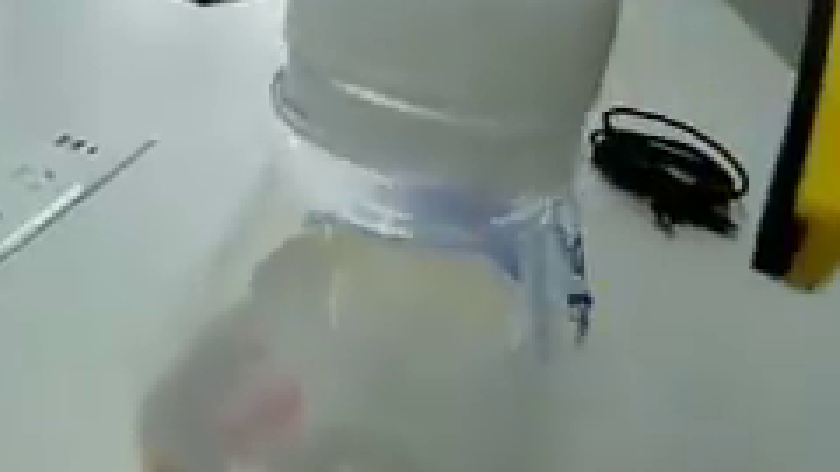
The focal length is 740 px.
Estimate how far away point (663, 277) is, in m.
0.35
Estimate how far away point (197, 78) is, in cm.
49.4
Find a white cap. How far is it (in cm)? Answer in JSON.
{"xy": [446, 15], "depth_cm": 5.8}
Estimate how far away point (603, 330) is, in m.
0.31
